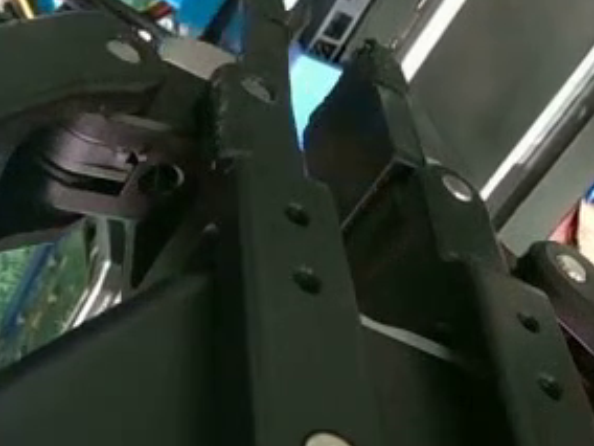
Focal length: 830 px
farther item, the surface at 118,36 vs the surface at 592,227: The surface at 592,227
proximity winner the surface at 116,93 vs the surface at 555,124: The surface at 116,93
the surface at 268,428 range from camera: 0.066 m
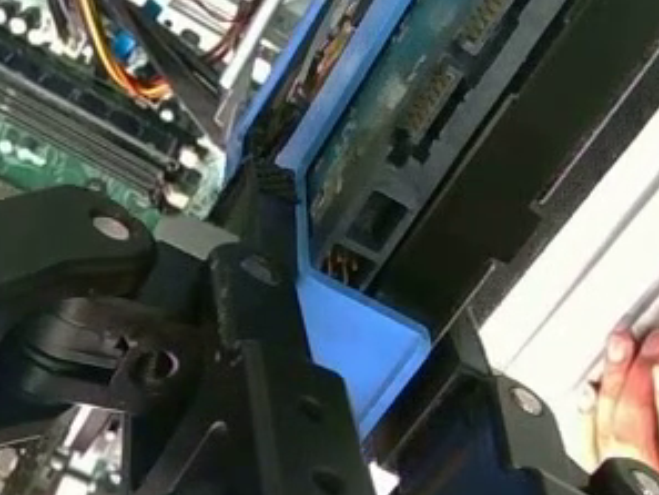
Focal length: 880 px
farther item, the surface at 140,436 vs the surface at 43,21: The surface at 43,21
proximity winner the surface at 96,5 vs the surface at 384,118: The surface at 384,118
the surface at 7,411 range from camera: 0.099 m
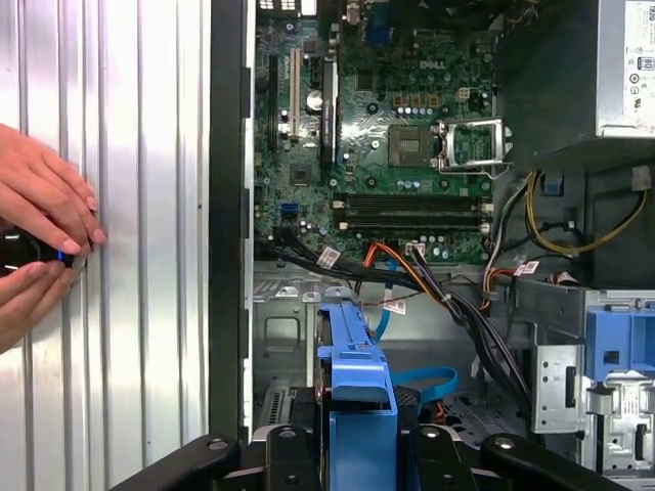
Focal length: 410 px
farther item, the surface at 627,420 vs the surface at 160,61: The surface at 160,61
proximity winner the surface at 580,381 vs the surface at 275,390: The surface at 580,381
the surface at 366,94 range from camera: 0.411 m
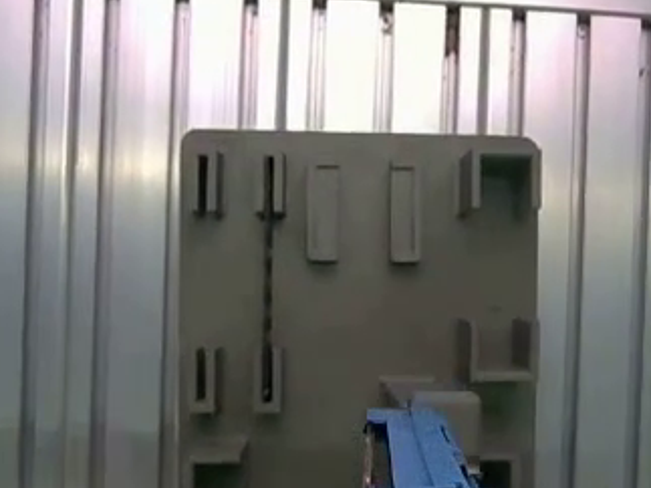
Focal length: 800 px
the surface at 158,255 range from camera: 0.473 m
